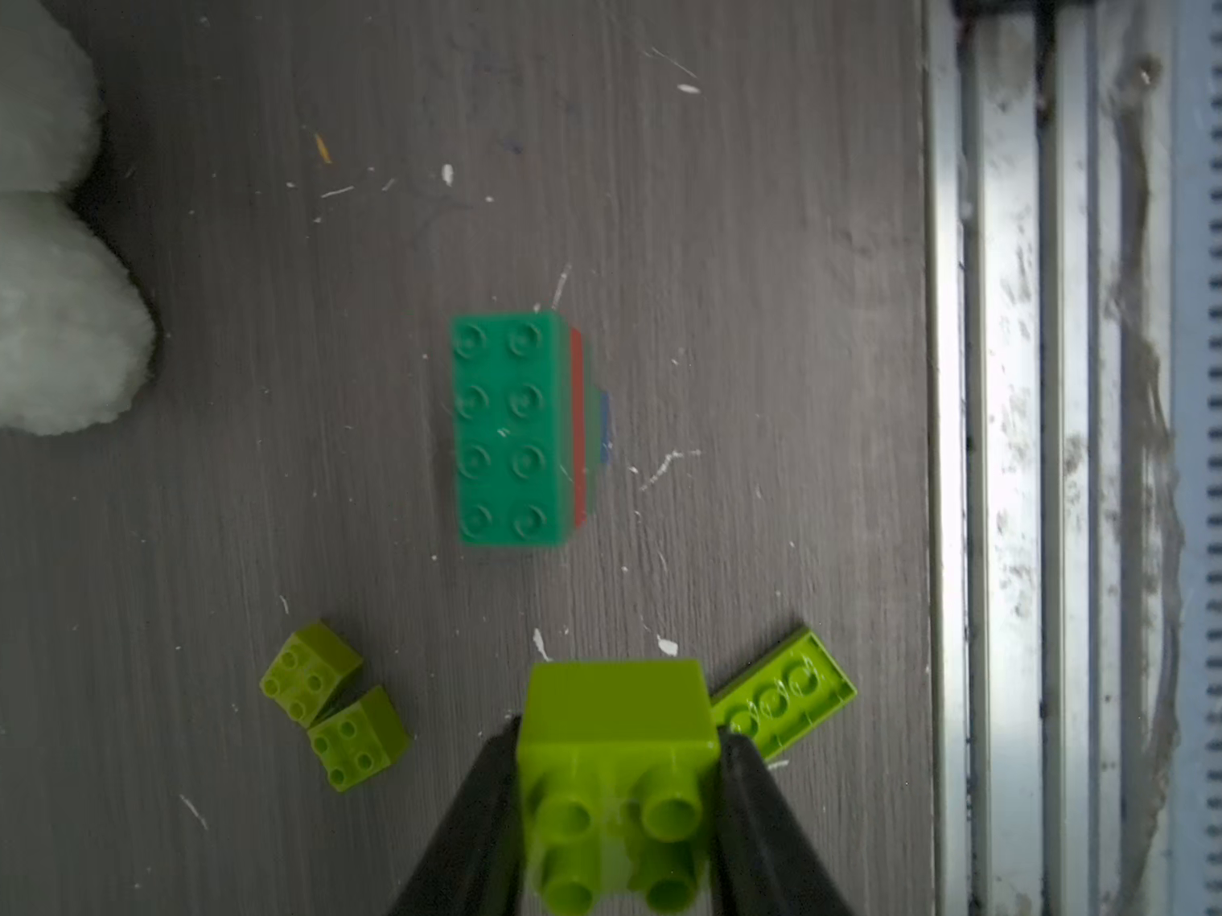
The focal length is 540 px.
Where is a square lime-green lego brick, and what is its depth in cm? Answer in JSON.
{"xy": [317, 665], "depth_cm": 25.5}
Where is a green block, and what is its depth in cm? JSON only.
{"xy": [779, 701], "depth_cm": 23.9}
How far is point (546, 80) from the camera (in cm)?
24.4
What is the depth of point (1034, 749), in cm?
23.4
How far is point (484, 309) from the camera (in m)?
0.254
